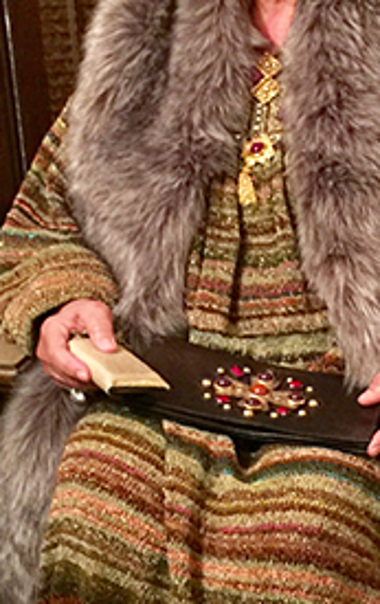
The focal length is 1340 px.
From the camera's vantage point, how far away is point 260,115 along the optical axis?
180cm

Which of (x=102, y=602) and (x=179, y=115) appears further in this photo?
(x=179, y=115)

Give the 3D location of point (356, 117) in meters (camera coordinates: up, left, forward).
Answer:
(0.23, -0.21, 1.71)

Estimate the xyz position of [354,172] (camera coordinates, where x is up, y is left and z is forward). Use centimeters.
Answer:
(16, -21, 170)

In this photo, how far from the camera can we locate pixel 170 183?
1758mm

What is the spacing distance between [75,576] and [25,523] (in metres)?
0.18

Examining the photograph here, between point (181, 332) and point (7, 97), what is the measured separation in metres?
0.82

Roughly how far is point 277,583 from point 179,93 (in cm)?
69

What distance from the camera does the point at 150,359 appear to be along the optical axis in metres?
1.70

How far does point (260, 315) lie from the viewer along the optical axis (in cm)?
176

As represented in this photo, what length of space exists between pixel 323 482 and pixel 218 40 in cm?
63

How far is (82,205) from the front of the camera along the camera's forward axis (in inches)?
72.6

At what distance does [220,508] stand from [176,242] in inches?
15.6

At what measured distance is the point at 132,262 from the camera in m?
1.77

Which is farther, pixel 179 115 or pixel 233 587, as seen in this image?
pixel 179 115

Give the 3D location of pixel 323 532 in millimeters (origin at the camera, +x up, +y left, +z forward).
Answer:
(-248, -144, 1422)

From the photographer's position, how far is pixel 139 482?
1550mm

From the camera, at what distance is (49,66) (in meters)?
2.39

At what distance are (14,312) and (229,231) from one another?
0.98ft

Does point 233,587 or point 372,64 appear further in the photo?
point 372,64

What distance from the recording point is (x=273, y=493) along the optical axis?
1.49m
